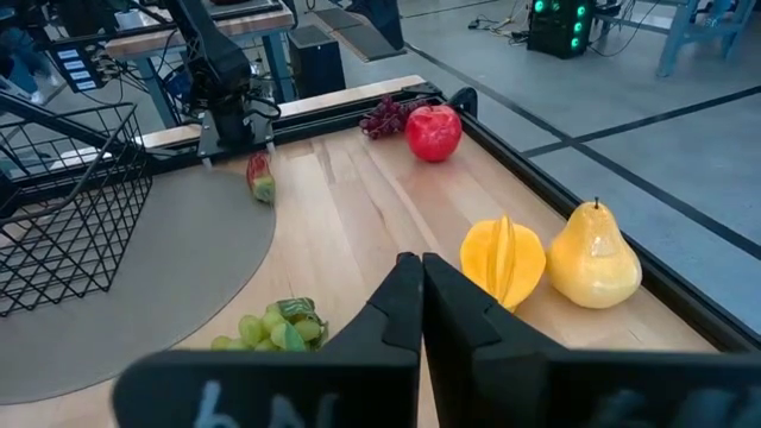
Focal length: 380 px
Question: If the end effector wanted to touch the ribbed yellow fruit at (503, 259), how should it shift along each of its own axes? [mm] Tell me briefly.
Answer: Go 96 mm right, 99 mm down and 201 mm forward.

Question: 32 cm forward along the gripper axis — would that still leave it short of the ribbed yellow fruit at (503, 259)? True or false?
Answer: False

